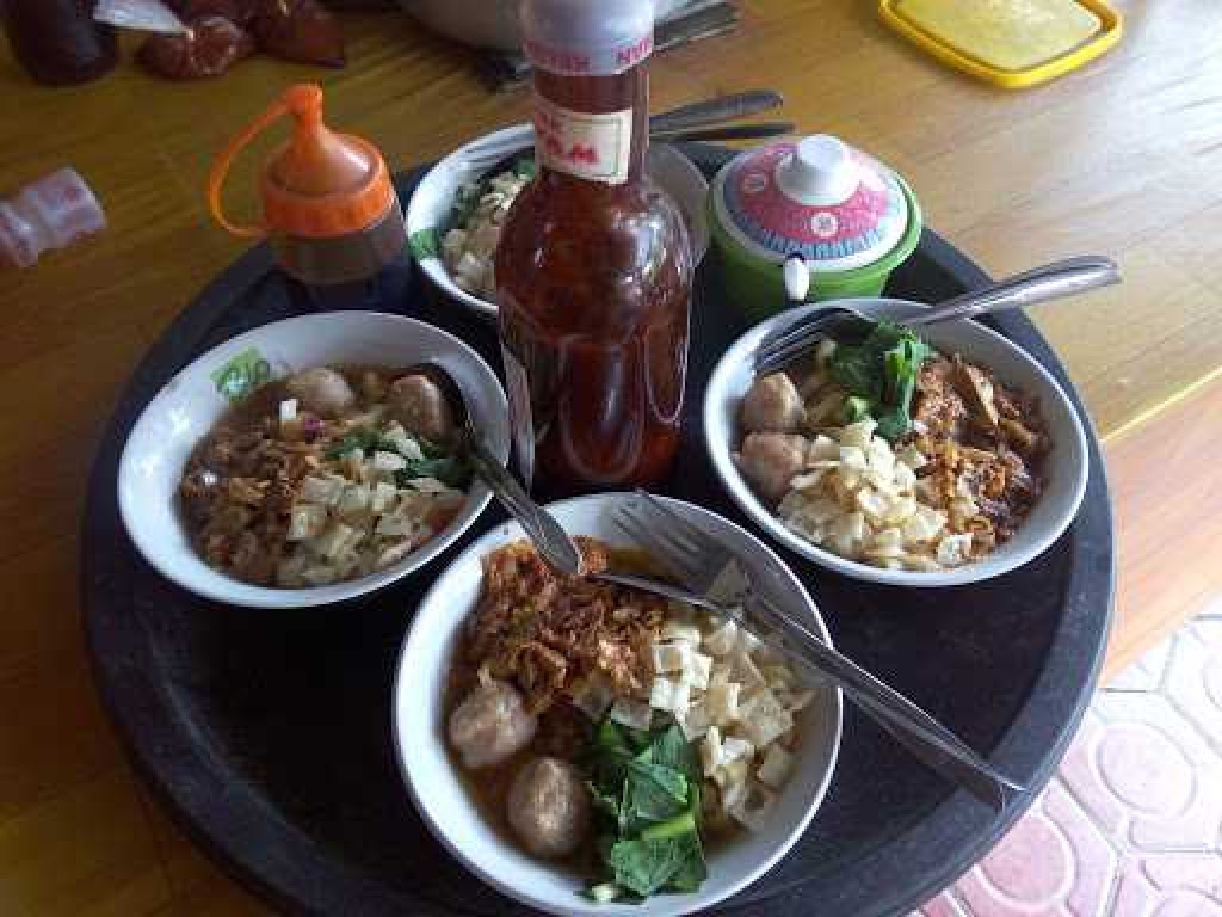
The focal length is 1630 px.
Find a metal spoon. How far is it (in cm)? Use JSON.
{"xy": [941, 314], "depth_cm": 74.8}
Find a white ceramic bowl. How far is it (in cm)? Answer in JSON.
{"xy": [287, 357], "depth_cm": 74.4}
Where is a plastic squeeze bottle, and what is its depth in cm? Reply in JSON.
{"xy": [321, 206], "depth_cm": 71.6}
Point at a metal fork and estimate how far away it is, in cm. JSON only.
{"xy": [805, 645], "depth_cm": 63.4}
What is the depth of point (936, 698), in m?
0.673
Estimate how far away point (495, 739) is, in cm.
62.9
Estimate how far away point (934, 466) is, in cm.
71.6
